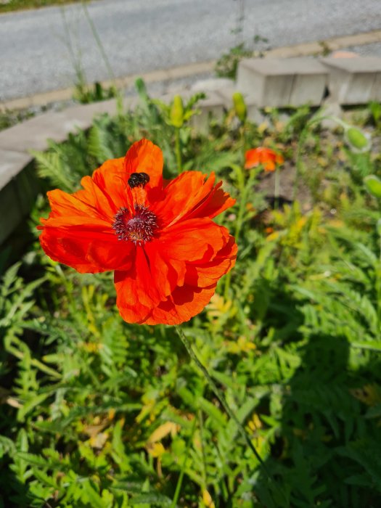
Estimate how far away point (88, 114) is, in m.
0.889
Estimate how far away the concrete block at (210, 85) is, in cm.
120.3
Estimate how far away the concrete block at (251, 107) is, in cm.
98.4
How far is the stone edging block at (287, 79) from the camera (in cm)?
95.8
